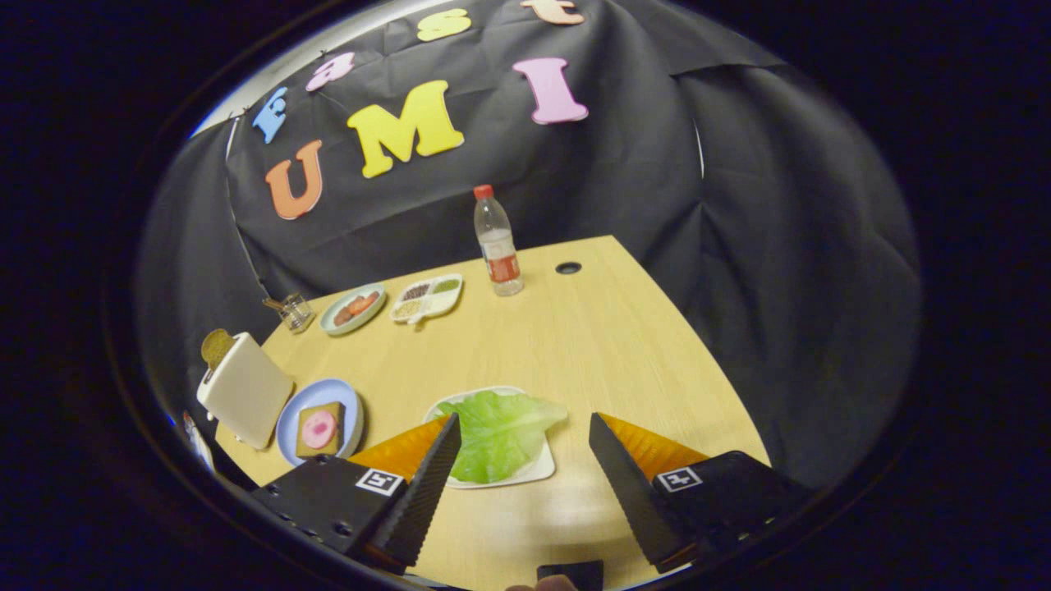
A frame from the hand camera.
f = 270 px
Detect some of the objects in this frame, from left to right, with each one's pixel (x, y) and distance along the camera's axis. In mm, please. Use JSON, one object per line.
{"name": "white divided plate", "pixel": [433, 304], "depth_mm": 512}
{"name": "yellow letter", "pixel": [436, 139], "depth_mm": 613}
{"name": "plastic bottle", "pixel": [493, 228], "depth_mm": 430}
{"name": "green lettuce leaf", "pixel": [501, 435], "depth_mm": 229}
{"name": "white divided plate", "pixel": [543, 467], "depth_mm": 197}

